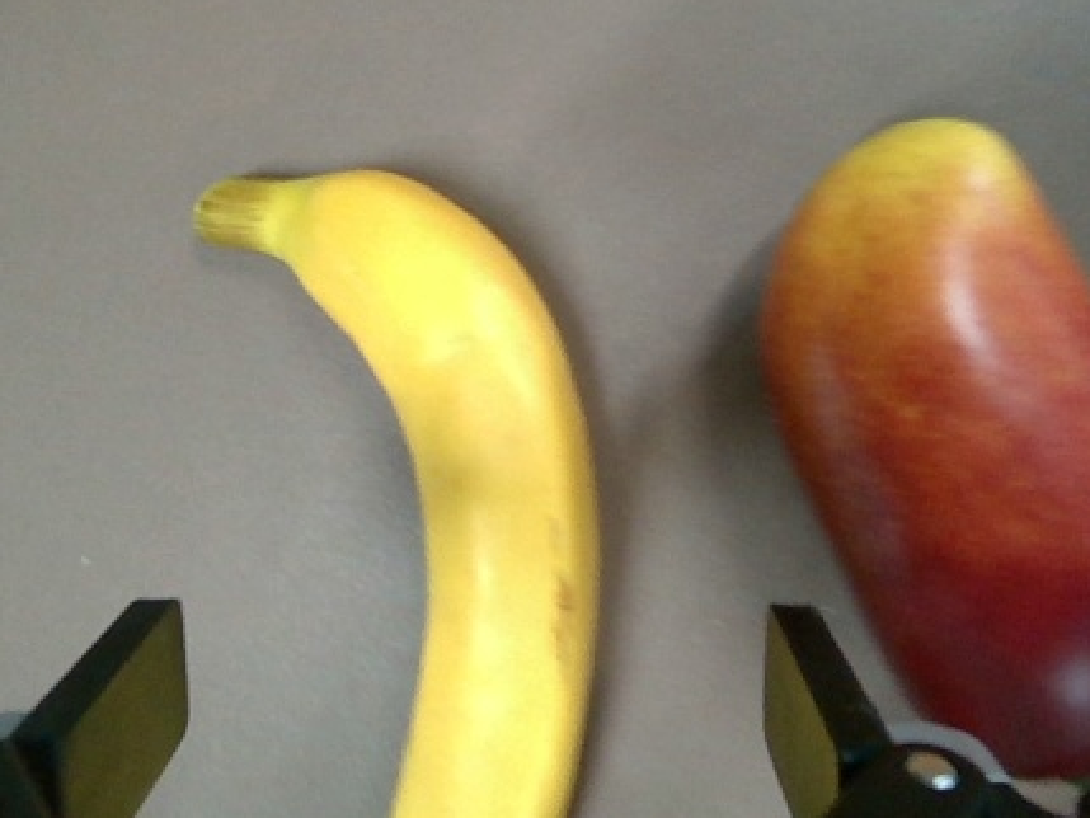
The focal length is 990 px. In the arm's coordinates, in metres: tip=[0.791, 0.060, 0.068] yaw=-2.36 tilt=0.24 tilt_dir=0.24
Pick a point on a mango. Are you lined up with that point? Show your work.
Mango: at (984, 440)
Going straight down, the gripper lands at: (519, 603)
Offset right in the picture: about 0.083 m
Offset up in the picture: about 0.036 m
Picture right, in the arm's axes = (cos(yaw), sin(yaw)) = (cos(-2.36), sin(-2.36)) = (-0.710, -0.704)
Picture up, in the arm's axes = (-sin(yaw), cos(yaw)) = (0.704, -0.710)
Move = offset right * picture right + offset up * picture up = 0.083 * (-0.710, -0.704) + 0.036 * (0.704, -0.710) = (-0.034, -0.084) m
Goal = tip + move = (0.791, 0.060) + (-0.034, -0.084) = (0.757, -0.024) m
Distance to move = sqrt((-0.034)^2 + (-0.084)^2) = 0.091 m
Lined up (within 0.02 m)? 0.091 >= 0.02, so no
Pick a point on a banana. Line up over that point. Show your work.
Banana: at (478, 478)
Going straight down, the gripper lands at: (519, 603)
Offset right in the picture: about -0.008 m
Offset up in the picture: about 0.025 m
Picture right, in the arm's axes = (cos(yaw), sin(yaw)) = (cos(-2.36), sin(-2.36)) = (-0.710, -0.704)
Picture up, in the arm's axes = (-sin(yaw), cos(yaw)) = (0.704, -0.710)
Move = offset right * picture right + offset up * picture up = -0.008 * (-0.710, -0.704) + 0.025 * (0.704, -0.710) = (0.023, -0.012) m
Goal = tip + move = (0.791, 0.060) + (0.023, -0.012) = (0.814, 0.048) m
Distance to move = sqrt(0.023^2 + (-0.012)^2) = 0.026 m
Lined up before moving (within 0.02 m)? 0.026 >= 0.02, so no
